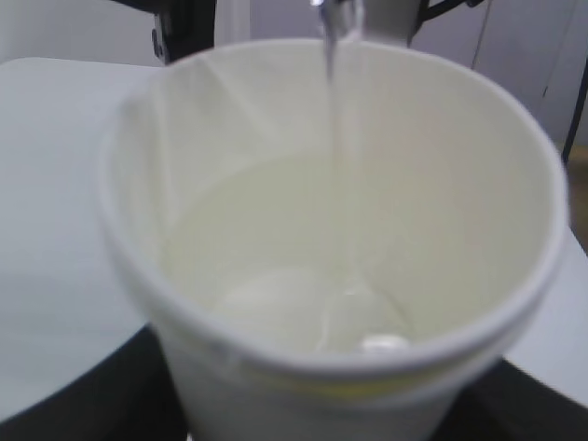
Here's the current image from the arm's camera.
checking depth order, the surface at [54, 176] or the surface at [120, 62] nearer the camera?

surface at [54, 176]

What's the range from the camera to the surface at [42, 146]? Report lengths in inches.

14.2

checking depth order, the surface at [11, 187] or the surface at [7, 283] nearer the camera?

surface at [7, 283]

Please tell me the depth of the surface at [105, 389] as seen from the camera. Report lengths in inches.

2.5

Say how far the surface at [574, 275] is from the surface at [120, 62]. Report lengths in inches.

19.9

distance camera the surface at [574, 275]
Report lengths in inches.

10.6

